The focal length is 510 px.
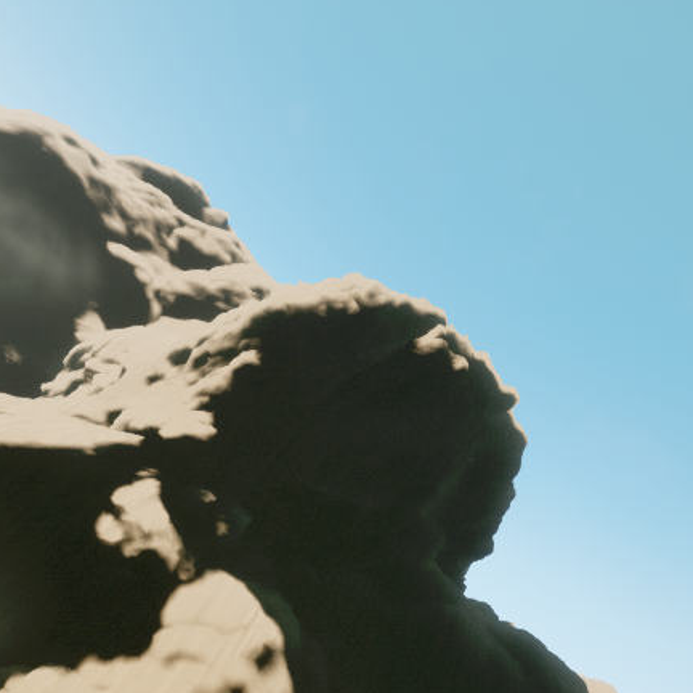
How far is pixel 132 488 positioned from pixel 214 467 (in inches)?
233

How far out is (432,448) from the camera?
39.1 metres

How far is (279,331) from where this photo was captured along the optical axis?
36098 millimetres

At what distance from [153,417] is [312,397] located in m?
10.8

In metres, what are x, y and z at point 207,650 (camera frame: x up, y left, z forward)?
(-14.76, 6.66, 23.71)

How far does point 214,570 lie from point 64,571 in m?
7.45

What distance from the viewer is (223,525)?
30.3 metres

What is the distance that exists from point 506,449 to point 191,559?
106 feet

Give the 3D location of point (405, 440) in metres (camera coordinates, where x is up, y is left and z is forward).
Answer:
(-7.35, -4.49, 38.24)

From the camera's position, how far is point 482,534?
159 feet

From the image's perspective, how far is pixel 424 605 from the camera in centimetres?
3792

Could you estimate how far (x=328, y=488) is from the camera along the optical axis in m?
39.6

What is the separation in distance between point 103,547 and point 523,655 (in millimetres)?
35388

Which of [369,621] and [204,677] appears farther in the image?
[369,621]

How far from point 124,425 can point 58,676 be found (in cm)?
1426

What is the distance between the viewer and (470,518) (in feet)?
156

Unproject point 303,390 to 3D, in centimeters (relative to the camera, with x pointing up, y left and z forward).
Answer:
(-341, 297, 3667)

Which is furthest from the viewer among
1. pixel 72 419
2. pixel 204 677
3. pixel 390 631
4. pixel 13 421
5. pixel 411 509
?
pixel 411 509

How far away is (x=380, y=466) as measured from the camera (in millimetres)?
38186

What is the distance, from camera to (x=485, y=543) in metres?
49.9

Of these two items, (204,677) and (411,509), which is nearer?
(204,677)

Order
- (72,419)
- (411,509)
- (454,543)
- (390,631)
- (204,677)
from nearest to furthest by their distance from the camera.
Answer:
(204,677)
(72,419)
(390,631)
(411,509)
(454,543)

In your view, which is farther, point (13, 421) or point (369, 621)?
point (369, 621)
